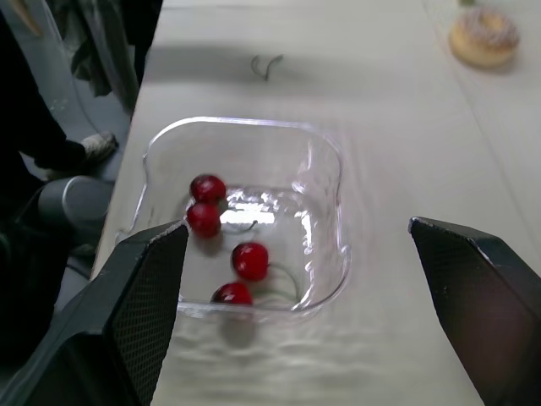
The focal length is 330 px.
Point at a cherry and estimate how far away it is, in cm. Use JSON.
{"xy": [250, 255], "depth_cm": 25.8}
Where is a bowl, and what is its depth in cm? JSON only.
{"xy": [279, 168], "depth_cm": 33.2}
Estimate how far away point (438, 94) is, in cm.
39.2
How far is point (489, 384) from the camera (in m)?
0.067
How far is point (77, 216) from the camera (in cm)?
42.2
